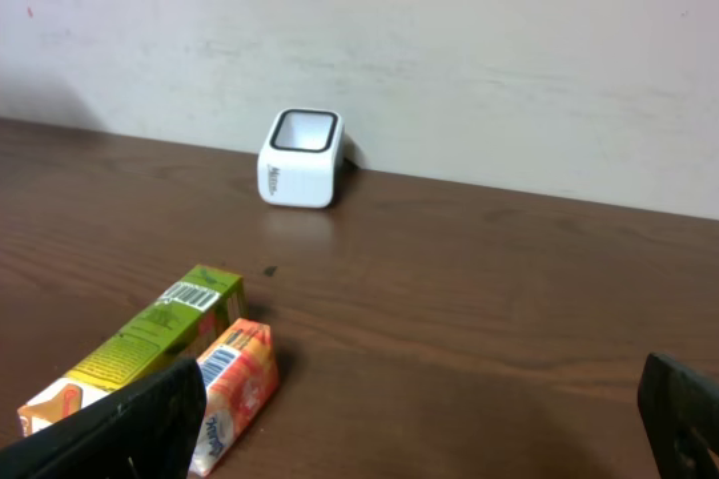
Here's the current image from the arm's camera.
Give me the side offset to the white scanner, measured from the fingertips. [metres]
Left by 0.13 m
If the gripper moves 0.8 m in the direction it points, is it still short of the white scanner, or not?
Nope
